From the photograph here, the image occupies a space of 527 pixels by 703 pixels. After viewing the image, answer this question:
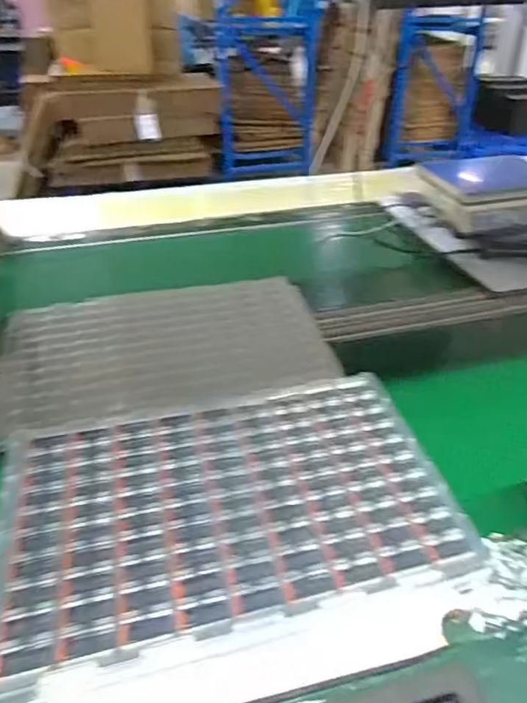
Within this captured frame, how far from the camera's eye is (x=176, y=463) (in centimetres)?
59.9

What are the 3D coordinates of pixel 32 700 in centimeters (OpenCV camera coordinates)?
(-17.6, 26.8, 41.8)

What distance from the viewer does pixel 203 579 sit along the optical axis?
0.48 metres

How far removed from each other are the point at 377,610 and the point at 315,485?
0.480 ft

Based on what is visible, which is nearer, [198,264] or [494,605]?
[494,605]

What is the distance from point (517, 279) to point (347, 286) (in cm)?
58.5

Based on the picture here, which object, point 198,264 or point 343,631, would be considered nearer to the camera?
point 343,631

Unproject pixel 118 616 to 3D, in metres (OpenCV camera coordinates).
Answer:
(-0.121, 0.223, 0.453)

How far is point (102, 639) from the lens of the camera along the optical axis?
44.2cm

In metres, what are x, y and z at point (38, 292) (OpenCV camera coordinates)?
(-0.508, -0.134, 1.258)

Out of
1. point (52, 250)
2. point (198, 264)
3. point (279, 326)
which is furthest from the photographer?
point (198, 264)

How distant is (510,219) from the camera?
4.018 feet

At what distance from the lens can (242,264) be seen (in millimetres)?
1513

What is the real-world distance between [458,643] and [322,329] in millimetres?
532

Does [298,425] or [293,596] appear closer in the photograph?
[293,596]

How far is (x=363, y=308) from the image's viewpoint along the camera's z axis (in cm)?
97.5

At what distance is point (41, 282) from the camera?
1258mm

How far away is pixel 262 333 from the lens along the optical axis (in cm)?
82.0

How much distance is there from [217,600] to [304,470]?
0.563ft

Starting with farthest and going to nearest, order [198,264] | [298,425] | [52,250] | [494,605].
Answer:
1. [198,264]
2. [52,250]
3. [298,425]
4. [494,605]

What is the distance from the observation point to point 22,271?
4.021 ft

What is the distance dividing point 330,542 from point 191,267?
1071 mm

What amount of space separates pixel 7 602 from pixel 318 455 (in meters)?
0.33
